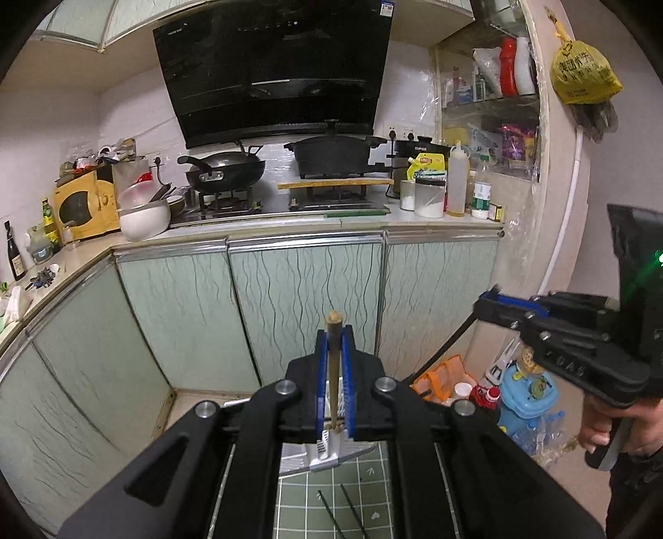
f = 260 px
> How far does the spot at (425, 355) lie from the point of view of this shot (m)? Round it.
0.91m
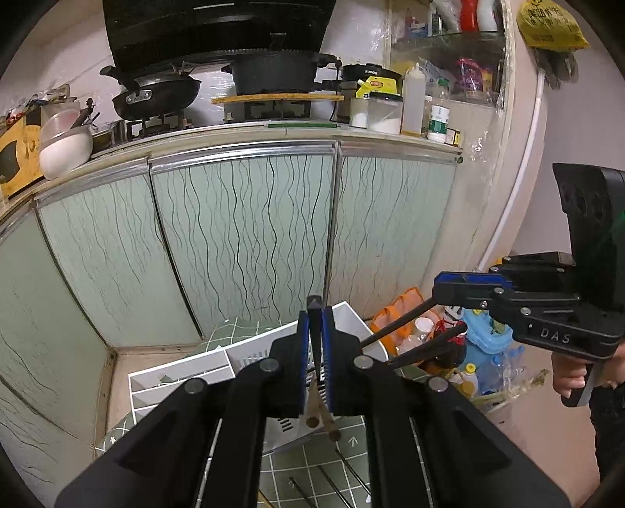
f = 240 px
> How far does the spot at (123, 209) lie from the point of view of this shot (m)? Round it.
0.44m
